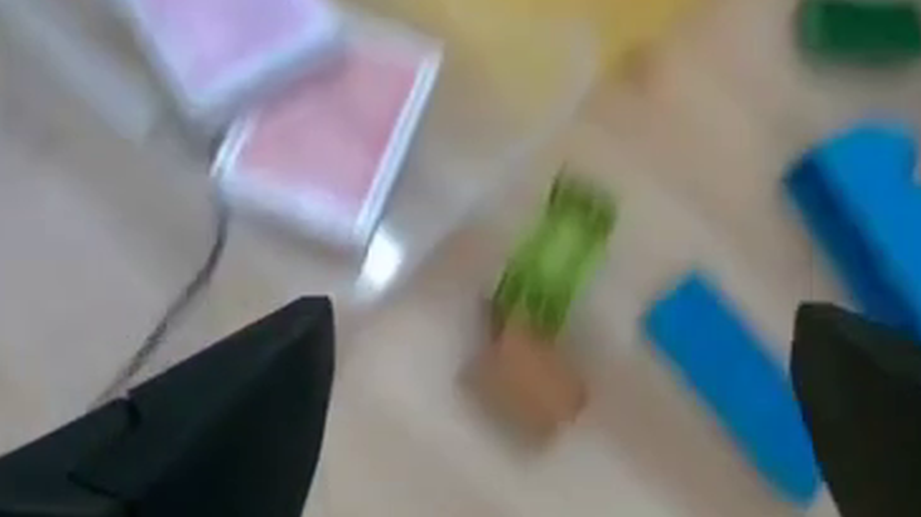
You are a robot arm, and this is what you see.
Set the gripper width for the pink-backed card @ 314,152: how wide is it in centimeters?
about 5.6 cm
